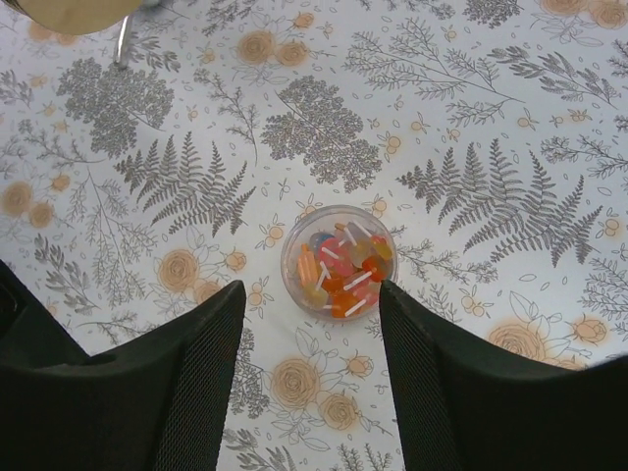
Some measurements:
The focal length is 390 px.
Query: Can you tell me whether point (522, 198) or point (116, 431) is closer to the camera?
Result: point (116, 431)
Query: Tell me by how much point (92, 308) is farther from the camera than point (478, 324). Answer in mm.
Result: ~68 mm
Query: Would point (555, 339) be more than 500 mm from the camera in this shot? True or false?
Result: false
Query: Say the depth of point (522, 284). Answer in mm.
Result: ~297 mm
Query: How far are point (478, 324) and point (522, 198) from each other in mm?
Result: ~108 mm
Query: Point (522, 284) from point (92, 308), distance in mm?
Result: ~380 mm
